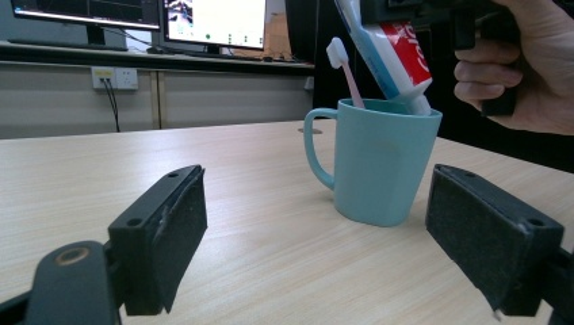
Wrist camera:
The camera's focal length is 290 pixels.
Prompt: Suppose the image is mirrored so that its left and right trade places. Is the wall socket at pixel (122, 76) then on the right or left side?
Response: Right.

Prompt: If a scanner read the photo column by column starting from the right, which would it reach first: the light blue mug or the wall socket?
Response: The light blue mug.

Prompt: If a portrait-mode effect kept the foreground crisp and blurred the background, which of the wall socket or the light blue mug would end up blurrier?
Response: The wall socket.

